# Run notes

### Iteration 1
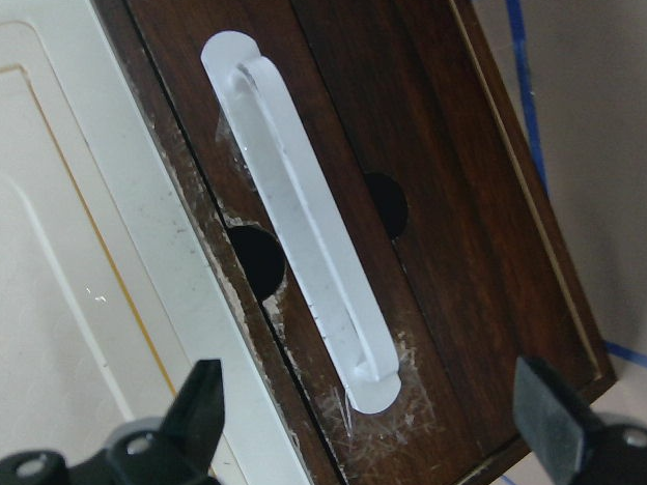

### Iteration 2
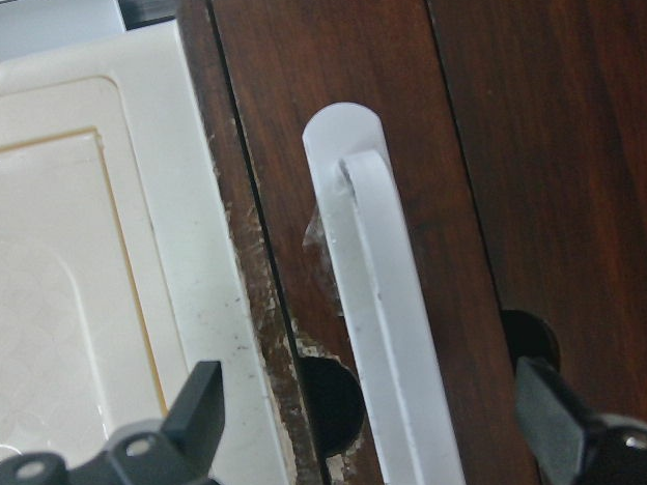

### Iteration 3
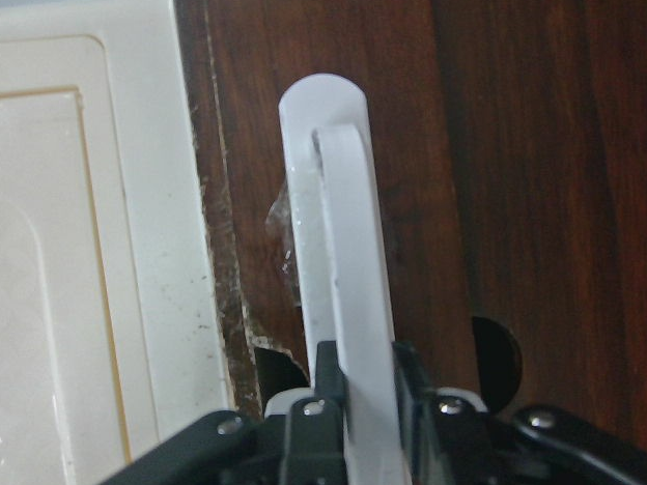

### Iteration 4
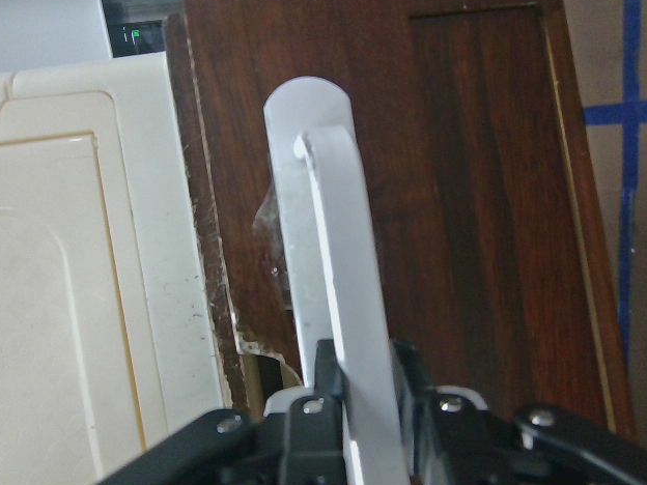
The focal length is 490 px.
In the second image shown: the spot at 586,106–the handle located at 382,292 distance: 4.6 in
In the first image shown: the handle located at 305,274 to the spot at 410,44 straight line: 5.8 in
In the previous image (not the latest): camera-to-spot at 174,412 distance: 7.2 in
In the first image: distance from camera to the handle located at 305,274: 9.5 in
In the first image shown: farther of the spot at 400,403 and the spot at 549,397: The spot at 400,403
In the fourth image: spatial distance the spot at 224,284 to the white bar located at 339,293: 4.3 in
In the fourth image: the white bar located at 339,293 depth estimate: 5.2 in
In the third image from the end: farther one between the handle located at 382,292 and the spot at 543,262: The spot at 543,262
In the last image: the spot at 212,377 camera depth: 9.2 in
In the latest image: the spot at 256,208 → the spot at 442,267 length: 3.8 in
